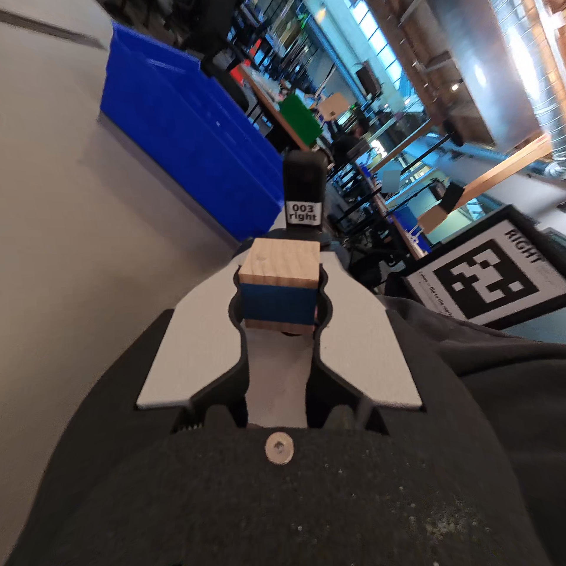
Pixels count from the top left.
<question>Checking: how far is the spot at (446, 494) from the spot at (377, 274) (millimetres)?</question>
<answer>3343</answer>
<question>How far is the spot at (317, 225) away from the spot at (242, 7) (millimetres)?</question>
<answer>6360</answer>
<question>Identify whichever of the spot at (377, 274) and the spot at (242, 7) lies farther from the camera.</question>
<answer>spot at (242, 7)</answer>
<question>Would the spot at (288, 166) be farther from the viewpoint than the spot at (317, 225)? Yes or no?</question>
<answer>No</answer>
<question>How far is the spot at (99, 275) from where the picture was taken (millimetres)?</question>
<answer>216</answer>
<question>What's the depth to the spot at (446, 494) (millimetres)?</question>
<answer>43</answer>
